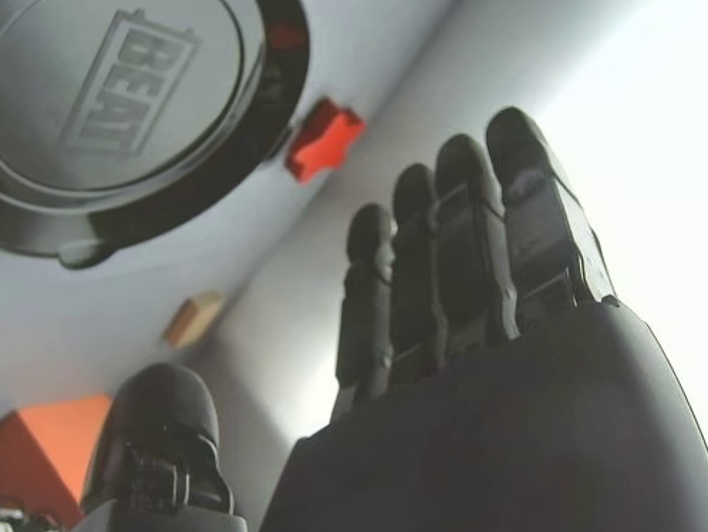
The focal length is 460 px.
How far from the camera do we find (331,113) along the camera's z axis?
0.272 m

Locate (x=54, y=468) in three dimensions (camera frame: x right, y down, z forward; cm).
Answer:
(-19.7, 13.4, 30.5)

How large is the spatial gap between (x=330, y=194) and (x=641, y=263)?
0.225m

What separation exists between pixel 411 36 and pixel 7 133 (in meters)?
0.212

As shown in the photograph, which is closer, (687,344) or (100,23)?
(100,23)

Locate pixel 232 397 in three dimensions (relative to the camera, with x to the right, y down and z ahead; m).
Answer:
(-0.119, 0.130, 0.454)

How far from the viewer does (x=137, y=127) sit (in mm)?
195

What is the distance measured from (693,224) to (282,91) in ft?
0.865

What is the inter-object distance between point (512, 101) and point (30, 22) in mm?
252

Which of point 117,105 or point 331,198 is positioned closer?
point 117,105

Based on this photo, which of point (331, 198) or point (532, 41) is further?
point (331, 198)

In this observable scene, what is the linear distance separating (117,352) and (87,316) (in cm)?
7.0

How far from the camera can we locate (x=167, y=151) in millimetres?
217

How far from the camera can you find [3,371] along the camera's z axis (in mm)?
269

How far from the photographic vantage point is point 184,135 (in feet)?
0.710

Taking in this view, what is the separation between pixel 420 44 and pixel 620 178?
153 mm

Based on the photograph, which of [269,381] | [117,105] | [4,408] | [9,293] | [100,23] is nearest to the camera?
[100,23]

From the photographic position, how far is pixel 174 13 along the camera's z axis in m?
0.167

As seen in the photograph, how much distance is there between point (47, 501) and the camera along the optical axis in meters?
0.302

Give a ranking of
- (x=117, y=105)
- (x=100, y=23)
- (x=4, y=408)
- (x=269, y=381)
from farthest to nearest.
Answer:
(x=269, y=381) > (x=4, y=408) > (x=117, y=105) > (x=100, y=23)

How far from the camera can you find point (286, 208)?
0.340 m

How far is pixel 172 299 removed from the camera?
0.335 m

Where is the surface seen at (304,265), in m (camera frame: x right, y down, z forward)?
(-0.040, 0.000, 0.382)
